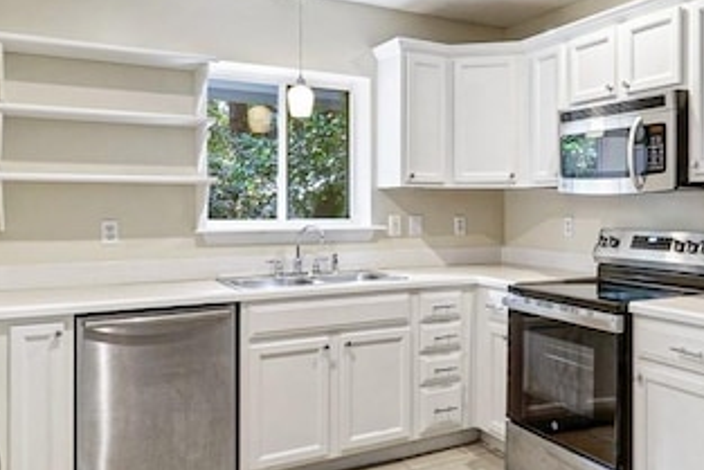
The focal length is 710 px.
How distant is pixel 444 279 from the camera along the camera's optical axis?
11.9 ft

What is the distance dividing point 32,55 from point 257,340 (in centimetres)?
164

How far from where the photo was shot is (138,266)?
12.1 ft

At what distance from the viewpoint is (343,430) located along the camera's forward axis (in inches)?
135

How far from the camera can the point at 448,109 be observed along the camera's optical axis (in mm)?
4005

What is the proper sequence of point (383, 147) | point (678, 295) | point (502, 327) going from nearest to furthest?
point (678, 295) → point (502, 327) → point (383, 147)

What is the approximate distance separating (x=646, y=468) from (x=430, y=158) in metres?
2.05

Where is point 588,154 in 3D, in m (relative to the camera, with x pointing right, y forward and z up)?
(1.12, 3.23, 0.39)

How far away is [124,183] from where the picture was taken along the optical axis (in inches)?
142

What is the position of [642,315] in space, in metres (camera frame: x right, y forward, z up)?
(1.10, 2.56, -0.31)

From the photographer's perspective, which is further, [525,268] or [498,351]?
[525,268]

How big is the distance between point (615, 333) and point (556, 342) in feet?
1.24

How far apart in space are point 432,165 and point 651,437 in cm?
197

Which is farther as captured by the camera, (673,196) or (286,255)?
(286,255)

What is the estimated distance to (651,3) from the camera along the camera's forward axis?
2.87 metres

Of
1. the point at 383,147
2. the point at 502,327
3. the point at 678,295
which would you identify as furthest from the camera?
the point at 383,147

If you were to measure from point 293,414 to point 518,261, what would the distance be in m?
1.78

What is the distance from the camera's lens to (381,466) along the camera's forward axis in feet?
11.7

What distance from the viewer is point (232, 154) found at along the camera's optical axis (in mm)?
4018

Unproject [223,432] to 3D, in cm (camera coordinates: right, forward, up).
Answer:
(-52, 321, -84)

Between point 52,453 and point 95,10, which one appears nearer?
point 52,453

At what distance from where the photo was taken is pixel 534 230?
4.22 metres

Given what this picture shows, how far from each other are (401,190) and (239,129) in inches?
38.7
